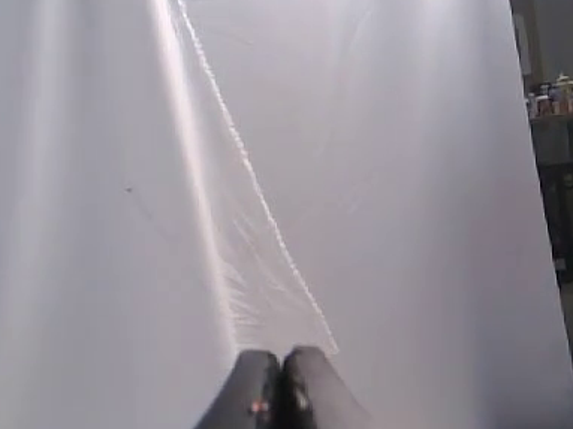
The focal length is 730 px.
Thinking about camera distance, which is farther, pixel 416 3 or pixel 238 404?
pixel 416 3

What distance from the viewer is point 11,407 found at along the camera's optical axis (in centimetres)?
62.1

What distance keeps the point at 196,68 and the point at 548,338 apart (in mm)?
638

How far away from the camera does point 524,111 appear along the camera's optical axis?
1027 millimetres

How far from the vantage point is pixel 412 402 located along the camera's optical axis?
2.947 ft

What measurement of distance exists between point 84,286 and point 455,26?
1.903ft

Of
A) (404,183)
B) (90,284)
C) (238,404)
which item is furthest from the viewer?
(404,183)

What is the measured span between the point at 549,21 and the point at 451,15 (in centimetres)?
296.5

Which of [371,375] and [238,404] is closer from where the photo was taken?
[238,404]

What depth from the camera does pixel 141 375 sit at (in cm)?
68.4

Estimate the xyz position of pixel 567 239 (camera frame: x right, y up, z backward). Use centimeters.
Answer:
(137.1, -12.5, -363.1)

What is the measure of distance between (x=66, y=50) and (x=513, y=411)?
28.95 inches

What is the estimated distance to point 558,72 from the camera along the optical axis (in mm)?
3663

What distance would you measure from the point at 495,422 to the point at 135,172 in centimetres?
60.1

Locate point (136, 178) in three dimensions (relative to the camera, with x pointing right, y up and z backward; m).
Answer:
(-0.140, 0.034, -0.688)

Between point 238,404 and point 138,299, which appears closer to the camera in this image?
point 238,404

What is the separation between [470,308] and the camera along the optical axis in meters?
0.960

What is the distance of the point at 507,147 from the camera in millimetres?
1006

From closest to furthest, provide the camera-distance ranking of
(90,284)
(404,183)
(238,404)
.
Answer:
(238,404)
(90,284)
(404,183)

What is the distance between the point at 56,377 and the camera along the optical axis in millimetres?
643

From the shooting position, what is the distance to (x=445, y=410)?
0.928 m

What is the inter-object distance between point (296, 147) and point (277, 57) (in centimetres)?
9.8

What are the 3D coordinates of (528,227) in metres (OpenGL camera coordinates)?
(0.335, -0.019, -1.027)
